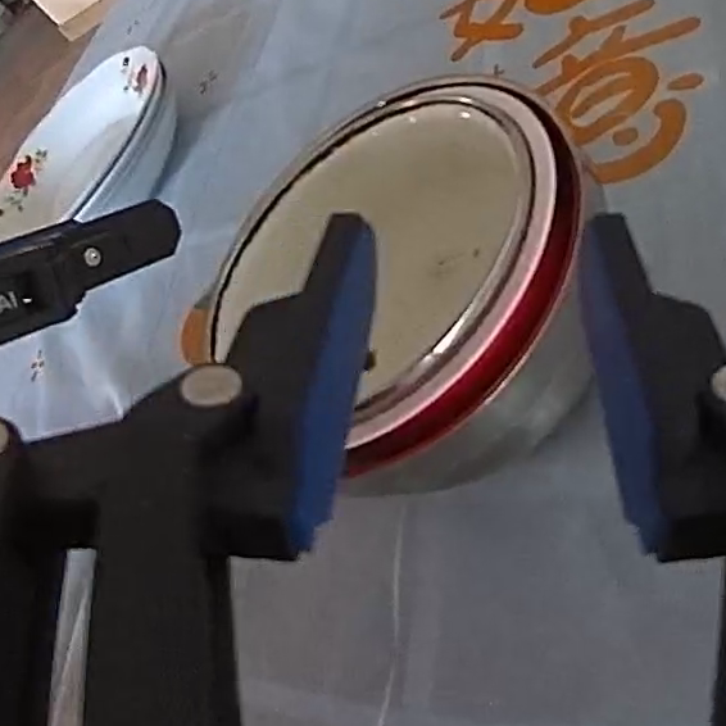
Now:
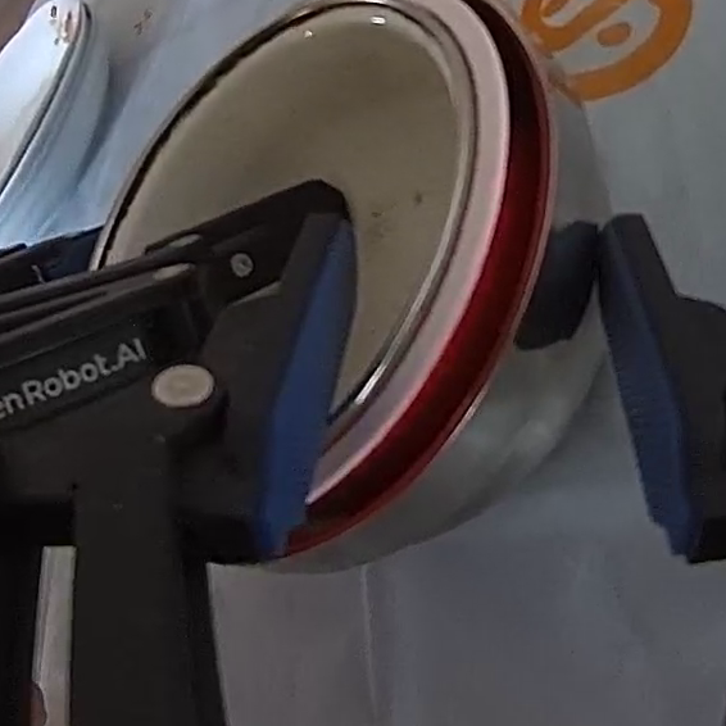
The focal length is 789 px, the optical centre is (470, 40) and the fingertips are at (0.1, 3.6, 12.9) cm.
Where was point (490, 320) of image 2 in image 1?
[519, 335]
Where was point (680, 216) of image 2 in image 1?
[662, 271]
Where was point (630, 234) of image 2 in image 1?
[612, 239]
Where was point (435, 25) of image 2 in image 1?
[508, 122]
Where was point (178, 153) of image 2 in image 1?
[291, 213]
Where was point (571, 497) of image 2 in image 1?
[567, 470]
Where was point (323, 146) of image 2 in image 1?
[409, 211]
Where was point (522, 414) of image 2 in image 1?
[531, 398]
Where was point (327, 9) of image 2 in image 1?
[427, 103]
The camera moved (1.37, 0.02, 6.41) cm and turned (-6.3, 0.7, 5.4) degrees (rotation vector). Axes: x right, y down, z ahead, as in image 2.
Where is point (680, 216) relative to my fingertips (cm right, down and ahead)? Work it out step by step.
Same point in image 1: (662, 271)
Lens distortion: too large to triangulate
Estimated depth ≈ 16.4 cm
Right of the camera ≈ 4.6 cm
Down from the camera ≈ 3.8 cm
Offset = (right, down, depth) - fingertips = (4.6, 3.8, 16.4) - (0.1, 3.6, 12.9) = (4.5, 0.2, 3.5) cm
Would the fingertips close on that exact spot? no
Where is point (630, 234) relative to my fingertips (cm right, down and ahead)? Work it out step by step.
Same point in image 1: (612, 239)
Lens distortion: too large to triangulate
Estimated depth ≈ 11.3 cm
Right of the camera ≈ 2.4 cm
Down from the camera ≈ 2.9 cm
Offset = (right, down, depth) - fingertips = (2.4, 2.9, 11.3) - (0.1, 3.6, 12.9) = (2.3, -0.7, -1.6) cm
Would the fingertips close on that exact spot? maybe
